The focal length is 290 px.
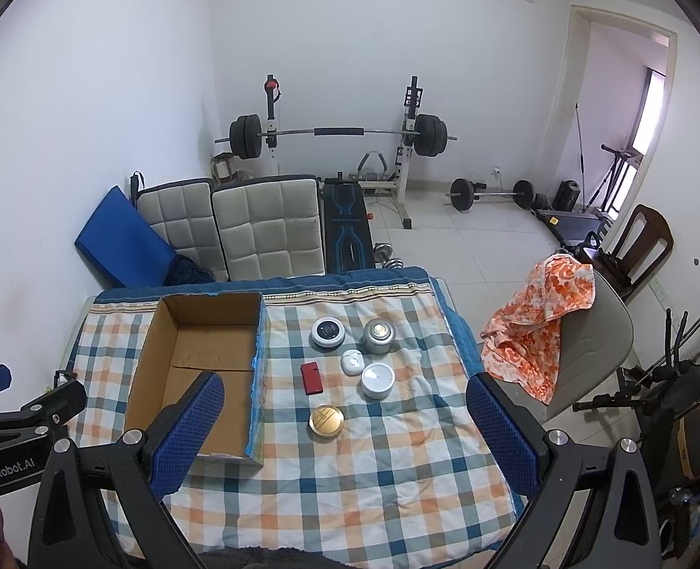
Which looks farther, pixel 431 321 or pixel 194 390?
pixel 431 321

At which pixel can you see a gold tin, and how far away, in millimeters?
(326, 422), 510 millimeters

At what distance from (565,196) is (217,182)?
340.1cm

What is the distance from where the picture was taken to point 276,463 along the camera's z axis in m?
0.462

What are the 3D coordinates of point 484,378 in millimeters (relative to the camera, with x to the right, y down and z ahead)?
(54, 37, 103)

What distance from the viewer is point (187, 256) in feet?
3.850

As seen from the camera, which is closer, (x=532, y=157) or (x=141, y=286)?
(x=141, y=286)

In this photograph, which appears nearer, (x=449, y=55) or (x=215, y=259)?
(x=215, y=259)

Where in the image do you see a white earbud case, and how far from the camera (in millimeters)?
(352, 361), 615 millimeters

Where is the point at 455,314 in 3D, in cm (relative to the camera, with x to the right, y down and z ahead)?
(26.5, 7.4, 70.5)

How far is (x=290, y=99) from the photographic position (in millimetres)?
1841

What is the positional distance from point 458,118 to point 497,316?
1.838 meters

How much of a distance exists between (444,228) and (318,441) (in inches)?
80.04

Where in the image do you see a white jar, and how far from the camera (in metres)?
(377, 381), 0.564 metres

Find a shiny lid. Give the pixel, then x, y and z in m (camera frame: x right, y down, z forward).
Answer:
[379, 335], at (0.064, 0.110, 0.634)

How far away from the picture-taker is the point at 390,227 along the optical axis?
2.166m

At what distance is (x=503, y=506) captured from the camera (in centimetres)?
38.7

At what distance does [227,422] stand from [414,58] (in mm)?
2366

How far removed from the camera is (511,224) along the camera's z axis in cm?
236.1

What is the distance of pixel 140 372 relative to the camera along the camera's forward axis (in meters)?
0.454

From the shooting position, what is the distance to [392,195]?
2.472 metres

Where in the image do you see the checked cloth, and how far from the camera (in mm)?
[346, 485], 440 mm

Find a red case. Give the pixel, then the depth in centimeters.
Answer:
(311, 378), 58.7 centimeters
